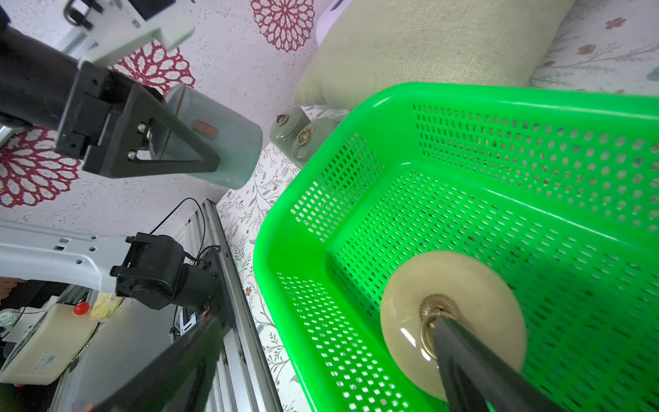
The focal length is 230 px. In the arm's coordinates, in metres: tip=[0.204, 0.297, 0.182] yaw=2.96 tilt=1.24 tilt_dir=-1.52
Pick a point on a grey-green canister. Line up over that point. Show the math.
Grey-green canister: pixel (235, 153)
Spot straight below the gripper: (392, 360)
Error right in the image ≈ -0.092 m
Error up in the image ≈ 0.149 m
Image right, in the arm's axes = (cos(yaw), sin(yaw)) = (cos(2.96), sin(2.96)) = (-0.984, 0.181)
Image up, in the arm's axes = (-sin(yaw), cos(yaw)) = (-0.181, -0.984)
Move = error right × image right + error up × image up = -0.092 × (-0.984, 0.181) + 0.149 × (-0.181, -0.984) = (0.064, -0.163) m
Target = tip + move = (0.204, 0.297) + (0.064, -0.163) = (0.268, 0.134) m
Distance to move = √(0.064² + (-0.163)²) = 0.175 m
Lined up before moving (within 0.02 m)? 0.175 ≥ 0.02, so no
